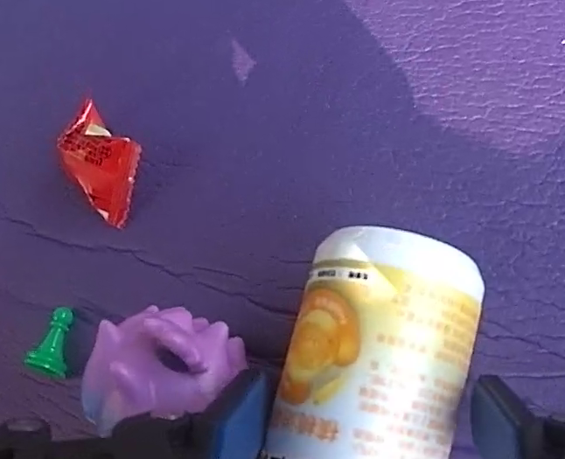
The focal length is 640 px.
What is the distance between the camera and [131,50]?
28.7 centimetres

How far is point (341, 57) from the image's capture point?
235 mm

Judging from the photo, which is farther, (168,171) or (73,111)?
(73,111)

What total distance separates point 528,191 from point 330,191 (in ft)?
0.21

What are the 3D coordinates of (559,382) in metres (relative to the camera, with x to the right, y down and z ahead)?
(0.075, 0.042, 0.164)

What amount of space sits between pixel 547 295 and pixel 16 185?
23.2 cm

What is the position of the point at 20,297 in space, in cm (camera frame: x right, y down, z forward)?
(-11.0, 2.8, 25.7)

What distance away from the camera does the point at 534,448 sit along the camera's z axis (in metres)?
0.09

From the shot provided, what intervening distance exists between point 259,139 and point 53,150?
0.350ft

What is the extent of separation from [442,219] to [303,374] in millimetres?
77

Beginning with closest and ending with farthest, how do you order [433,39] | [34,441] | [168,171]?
[34,441], [433,39], [168,171]

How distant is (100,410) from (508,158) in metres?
0.14

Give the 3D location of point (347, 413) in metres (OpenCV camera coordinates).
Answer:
(0.013, 0.040, 0.137)

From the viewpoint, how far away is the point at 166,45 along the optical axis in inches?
10.94

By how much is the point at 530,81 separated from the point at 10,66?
0.27 m

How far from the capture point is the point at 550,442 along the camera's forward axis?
9.4 centimetres

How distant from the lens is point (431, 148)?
0.676 ft

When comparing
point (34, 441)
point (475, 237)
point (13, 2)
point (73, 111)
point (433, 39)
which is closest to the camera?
point (34, 441)

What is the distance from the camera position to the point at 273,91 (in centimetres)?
24.2

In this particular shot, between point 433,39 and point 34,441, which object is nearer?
point 34,441

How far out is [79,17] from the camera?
31.7cm

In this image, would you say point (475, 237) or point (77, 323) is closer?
point (475, 237)

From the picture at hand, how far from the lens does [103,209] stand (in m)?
0.24
